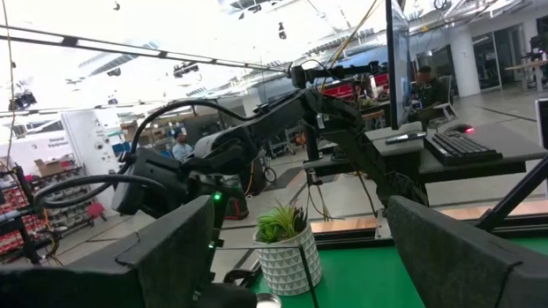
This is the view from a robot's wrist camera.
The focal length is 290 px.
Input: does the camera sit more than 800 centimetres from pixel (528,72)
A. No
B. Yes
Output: A. No
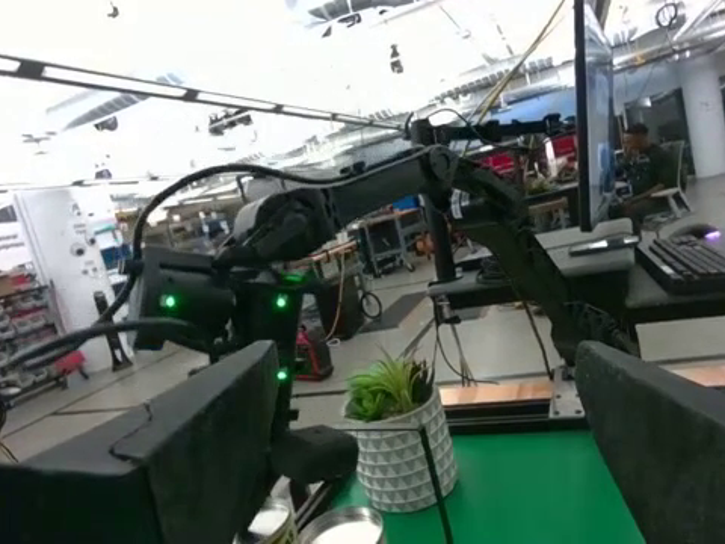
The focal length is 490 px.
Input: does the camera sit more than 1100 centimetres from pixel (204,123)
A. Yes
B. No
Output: B. No
